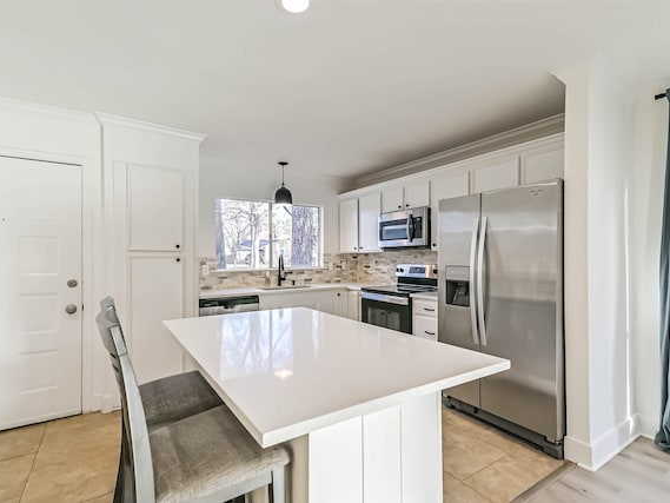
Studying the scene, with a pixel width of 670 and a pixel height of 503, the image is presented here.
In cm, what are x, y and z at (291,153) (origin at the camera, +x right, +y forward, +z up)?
(-49, 389, 110)

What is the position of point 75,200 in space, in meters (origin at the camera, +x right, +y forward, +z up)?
(-2.09, 2.77, 0.41)

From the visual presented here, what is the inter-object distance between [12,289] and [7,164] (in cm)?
93

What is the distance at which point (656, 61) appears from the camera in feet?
6.92

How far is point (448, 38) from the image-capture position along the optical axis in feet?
5.97

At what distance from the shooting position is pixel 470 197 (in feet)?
8.72

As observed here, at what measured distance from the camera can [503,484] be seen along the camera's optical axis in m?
1.91

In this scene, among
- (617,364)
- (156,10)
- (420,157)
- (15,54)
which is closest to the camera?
(156,10)

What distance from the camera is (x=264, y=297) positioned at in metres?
3.86

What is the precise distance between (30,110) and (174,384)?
2.44 metres

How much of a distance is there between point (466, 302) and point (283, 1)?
2301 mm

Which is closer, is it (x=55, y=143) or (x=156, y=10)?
(x=156, y=10)

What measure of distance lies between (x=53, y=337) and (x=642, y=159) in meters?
4.58

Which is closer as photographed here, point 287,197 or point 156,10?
point 156,10

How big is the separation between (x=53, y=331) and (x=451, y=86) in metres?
3.47

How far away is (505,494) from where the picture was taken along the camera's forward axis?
6.01 ft

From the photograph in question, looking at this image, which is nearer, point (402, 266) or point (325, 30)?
point (325, 30)

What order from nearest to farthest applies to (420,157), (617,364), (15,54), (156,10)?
(156,10)
(15,54)
(617,364)
(420,157)

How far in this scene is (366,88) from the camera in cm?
237

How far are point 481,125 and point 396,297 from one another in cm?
178

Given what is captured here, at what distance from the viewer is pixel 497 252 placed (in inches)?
96.8

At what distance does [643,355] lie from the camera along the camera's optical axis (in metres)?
2.49

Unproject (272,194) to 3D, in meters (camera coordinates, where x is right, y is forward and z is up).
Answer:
(-0.82, 4.55, 0.74)
